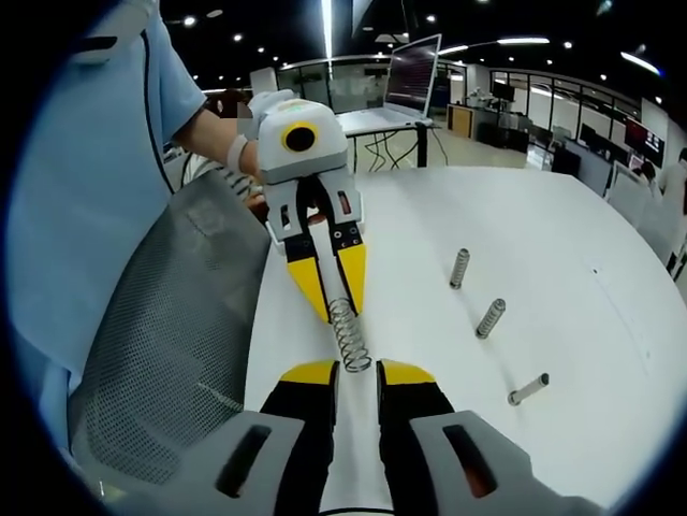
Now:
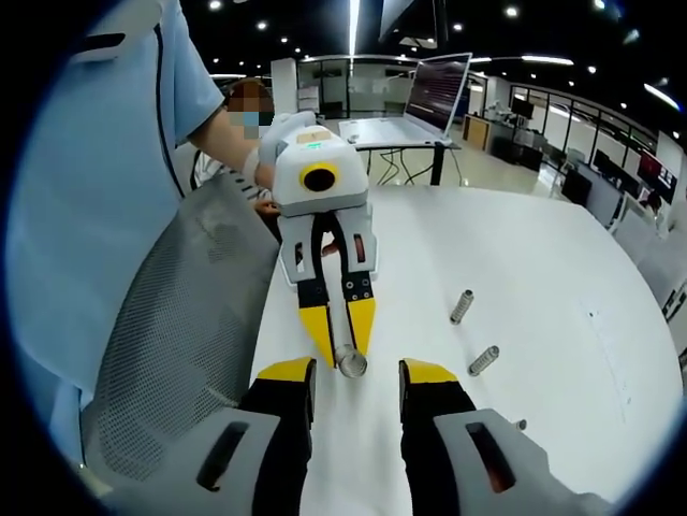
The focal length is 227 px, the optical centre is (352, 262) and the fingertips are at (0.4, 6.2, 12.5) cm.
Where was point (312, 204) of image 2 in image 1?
[296, 167]
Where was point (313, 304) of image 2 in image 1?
[302, 257]
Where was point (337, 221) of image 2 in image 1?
[320, 183]
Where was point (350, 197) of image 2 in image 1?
[331, 157]
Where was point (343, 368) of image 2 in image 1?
[339, 324]
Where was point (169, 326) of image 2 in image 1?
[162, 317]
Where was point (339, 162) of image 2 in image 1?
[318, 121]
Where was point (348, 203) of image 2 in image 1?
[330, 164]
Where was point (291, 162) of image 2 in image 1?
[272, 125]
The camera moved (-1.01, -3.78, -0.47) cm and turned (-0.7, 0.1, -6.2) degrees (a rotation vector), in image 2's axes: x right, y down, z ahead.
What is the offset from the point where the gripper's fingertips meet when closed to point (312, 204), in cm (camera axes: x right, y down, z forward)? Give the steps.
Match in image 1: (296, 167)
Lens distortion: too large to triangulate
Estimated depth ≈ 16.9 cm
Right of the camera = (x − centre x) × depth ÷ focal length = (312 − 352) × 16.9 ÷ 227 = -3.0 cm
Down from the camera = (y − centre y) × depth ÷ focal length = (204 − 262) × 16.9 ÷ 227 = -4.3 cm
Offset = (right, down, depth) − fingertips = (-3.0, -4.3, 16.9) − (0.4, 6.2, 12.5) = (-3.4, -10.5, 4.4) cm
Would closing now pinch that exact spot? no
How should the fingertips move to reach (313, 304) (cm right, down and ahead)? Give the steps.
Match in image 1: (302, 257)
Lens distortion: small
With the camera's turn undone = (302, 257) rotated by (0.7, -0.1, 6.2) degrees = (303, 249)
Shift in y = 249 − 304 = -55 px
Pixels from centre = 249 − 262 = -13 px
Depth = (focal length × move down − pixels from centre × move ahead) ÷ shift = (227 × (-3.78) − (-13) × (-0.47)) ÷ (-55) = (-858.06 − 6.11) ÷ (-55) = -864.17 ÷ (-55) = 15.7 cm
Right of the camera = (x − centre x) × depth ÷ focal length = (313 − 352) × 15.7 ÷ 227 = -2.7 cm
Down from the camera = (y − centre y) × depth ÷ focal length = (304 − 262) × 15.7 ÷ 227 = 2.9 cm
Offset = (right, down, depth) − fingertips = (-2.7, 2.9, 15.7) − (0.4, 6.2, 12.5) = (-3.1, -3.3, 3.2) cm
Would closing now pinch that exact spot? no
